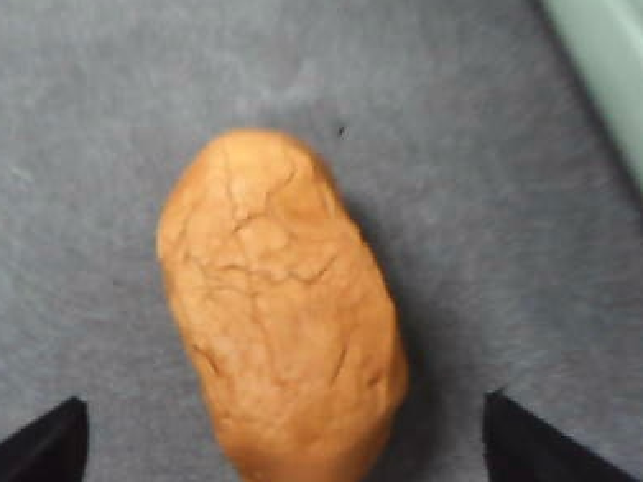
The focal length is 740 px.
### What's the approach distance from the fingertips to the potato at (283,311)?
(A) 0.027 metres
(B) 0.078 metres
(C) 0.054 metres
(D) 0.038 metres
(D)

